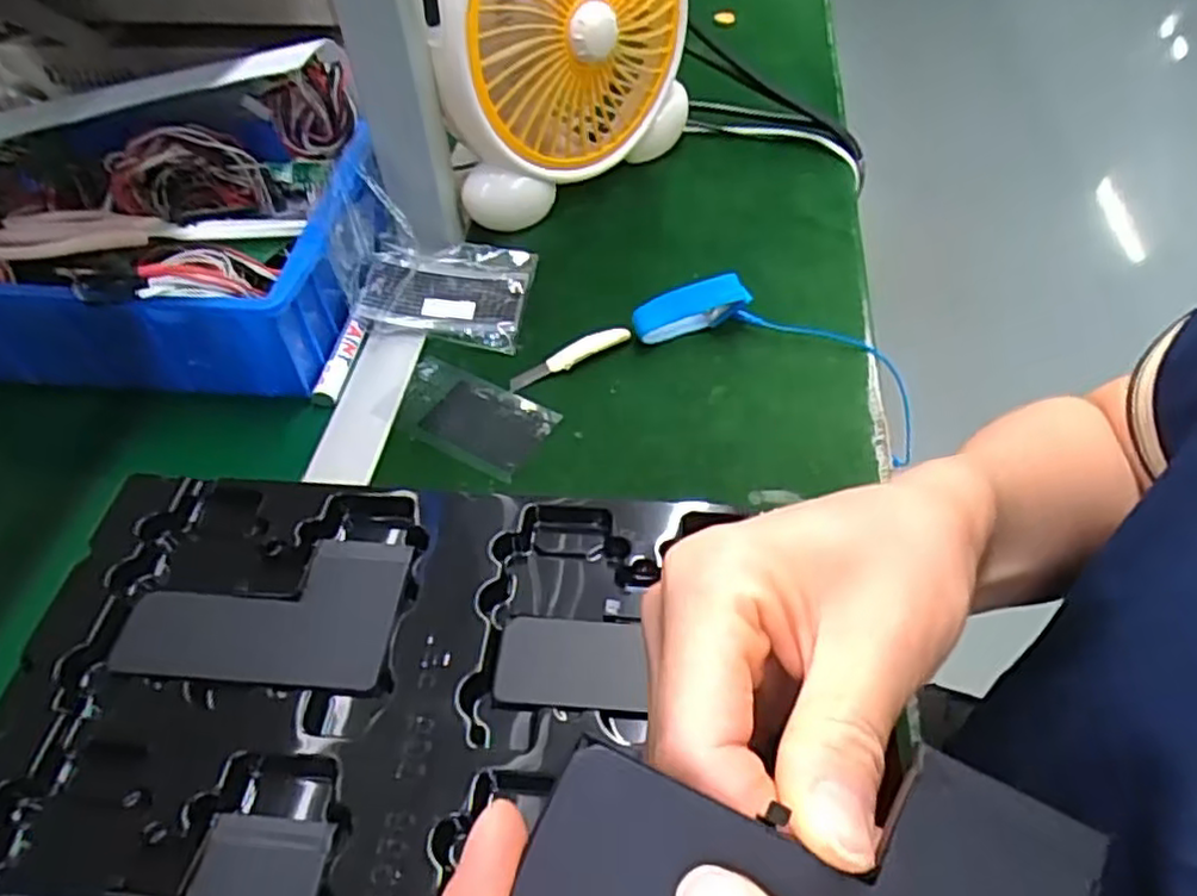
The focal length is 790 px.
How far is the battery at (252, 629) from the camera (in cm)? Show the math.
Opposite edges: (138, 601), (395, 622)
Actual size across the view ≈ 9.4 cm
Apparent size = √((395 − 138)² + (622 − 601)²) = 258 px
Depth = focal length × actual size / apparent size = 790 × 9.4 / 258 = 28.8 cm
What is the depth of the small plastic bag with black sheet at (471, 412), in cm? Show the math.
Opposite edges: (413, 373), (548, 437)
Actual size across the view ≈ 9.3 cm
Apparent size = √((548 − 413)² + (437 − 373)²) = 149 px
Depth = focal length × actual size / apparent size = 790 × 9.3 / 149 = 49.3 cm
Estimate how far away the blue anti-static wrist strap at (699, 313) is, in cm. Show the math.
Opposite edges: (632, 327), (749, 290)
Actual size across the view ≈ 8.0 cm
Apparent size = √((749 − 632)² + (327 − 290)²) = 123 px
Depth = focal length × actual size / apparent size = 790 × 8.0 / 123 = 51.4 cm
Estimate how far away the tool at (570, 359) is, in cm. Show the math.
Opposite edges: (508, 387), (627, 328)
Actual size across the view ≈ 8.6 cm
Apparent size = √((627 − 508)² + (387 − 328)²) = 133 px
Depth = focal length × actual size / apparent size = 790 × 8.6 / 133 = 51.1 cm
